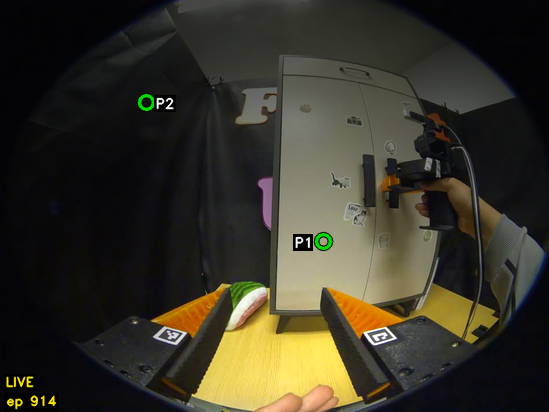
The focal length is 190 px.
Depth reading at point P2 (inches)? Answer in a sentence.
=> The estimated depth of point P2 from the camera is 15.5 in.
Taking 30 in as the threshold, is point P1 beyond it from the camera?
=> No.
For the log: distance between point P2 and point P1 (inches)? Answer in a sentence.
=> Point P2 and point P1 are 28.0 in apart.
